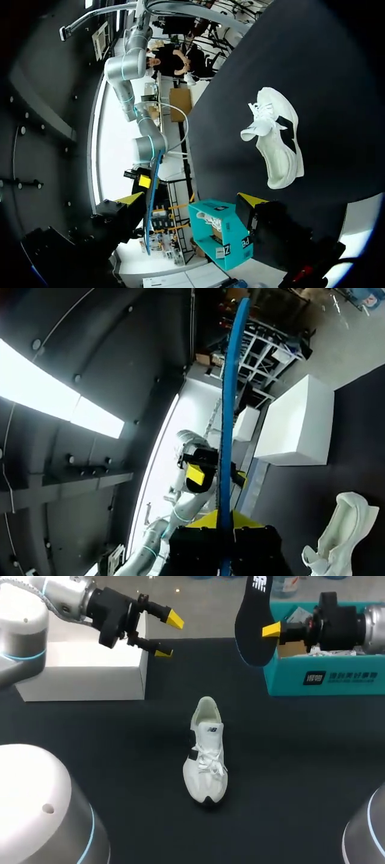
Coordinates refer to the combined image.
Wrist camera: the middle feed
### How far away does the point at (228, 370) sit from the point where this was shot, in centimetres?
9.0

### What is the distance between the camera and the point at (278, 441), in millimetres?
547

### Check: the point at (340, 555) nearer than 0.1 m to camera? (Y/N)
N

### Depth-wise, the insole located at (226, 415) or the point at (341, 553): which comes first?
insole located at (226, 415)

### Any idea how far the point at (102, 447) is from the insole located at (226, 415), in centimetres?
399.3

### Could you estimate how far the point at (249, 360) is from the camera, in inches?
154.7

